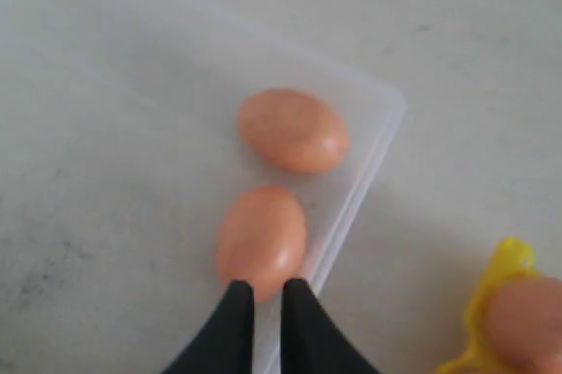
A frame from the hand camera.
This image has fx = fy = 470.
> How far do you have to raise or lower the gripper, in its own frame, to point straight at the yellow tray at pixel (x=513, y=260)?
1.5 in down.
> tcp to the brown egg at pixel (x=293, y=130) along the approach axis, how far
4.5 in.
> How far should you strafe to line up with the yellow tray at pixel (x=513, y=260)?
4.6 in right.
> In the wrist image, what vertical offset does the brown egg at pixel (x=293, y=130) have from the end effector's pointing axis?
0.8 in up.
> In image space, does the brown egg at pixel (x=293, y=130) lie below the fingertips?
No.
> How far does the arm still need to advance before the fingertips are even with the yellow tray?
3.9 in.
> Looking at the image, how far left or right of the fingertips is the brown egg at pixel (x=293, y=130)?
0.5 in right.
